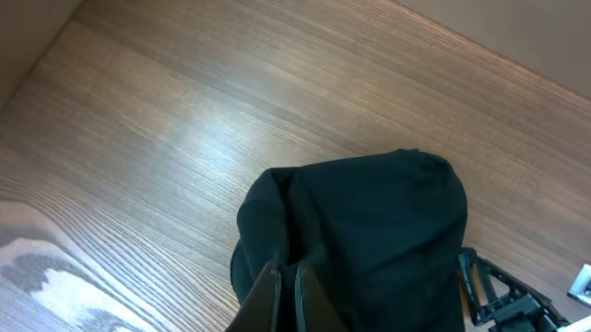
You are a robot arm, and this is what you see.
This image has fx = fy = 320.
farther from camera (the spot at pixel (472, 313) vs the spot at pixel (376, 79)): the spot at pixel (376, 79)
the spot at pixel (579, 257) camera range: 43 cm
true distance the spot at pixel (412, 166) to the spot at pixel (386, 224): 9 cm
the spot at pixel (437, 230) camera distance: 40 cm
